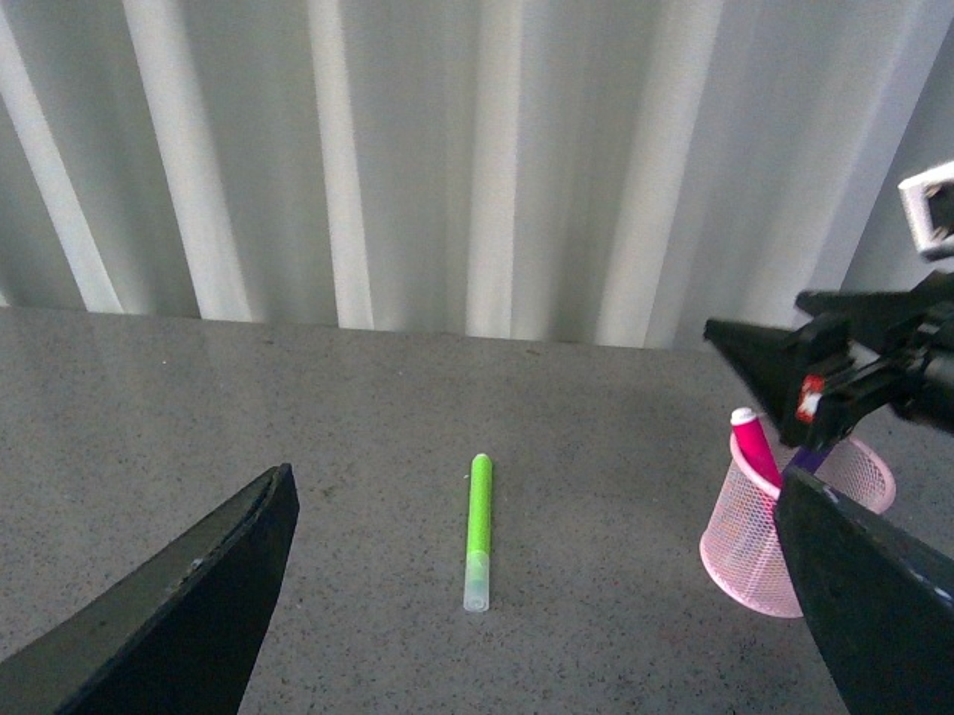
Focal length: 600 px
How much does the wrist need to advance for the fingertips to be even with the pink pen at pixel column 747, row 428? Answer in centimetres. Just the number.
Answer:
22.1
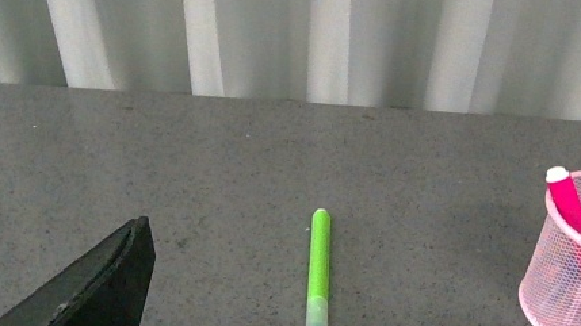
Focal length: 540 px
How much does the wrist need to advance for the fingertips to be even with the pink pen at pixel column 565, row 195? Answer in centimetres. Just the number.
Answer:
21.6
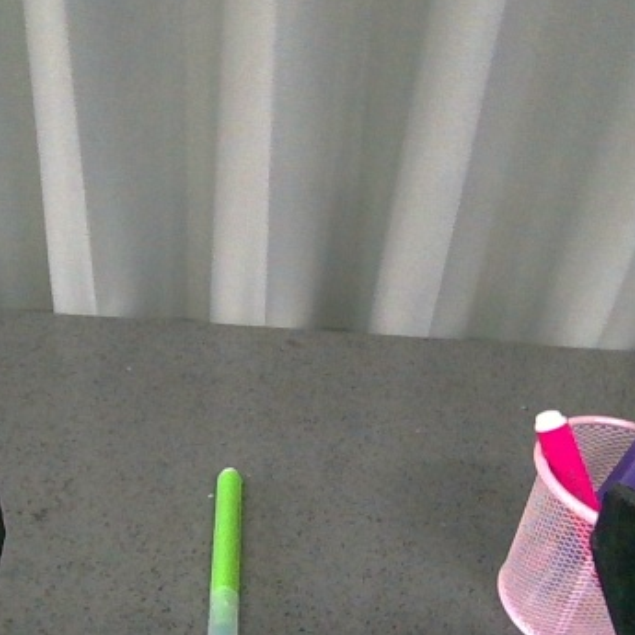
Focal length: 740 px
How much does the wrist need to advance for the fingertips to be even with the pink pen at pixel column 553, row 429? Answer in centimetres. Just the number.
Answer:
22.5
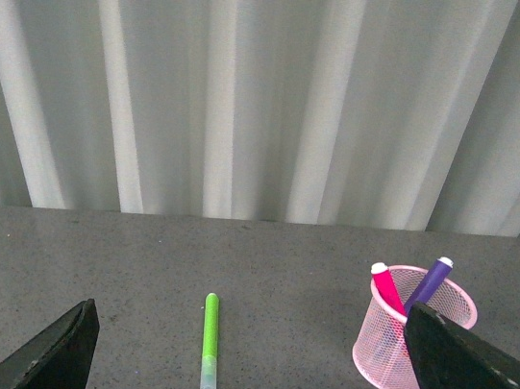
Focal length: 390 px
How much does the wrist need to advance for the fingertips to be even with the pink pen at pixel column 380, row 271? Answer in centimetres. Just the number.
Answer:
22.7
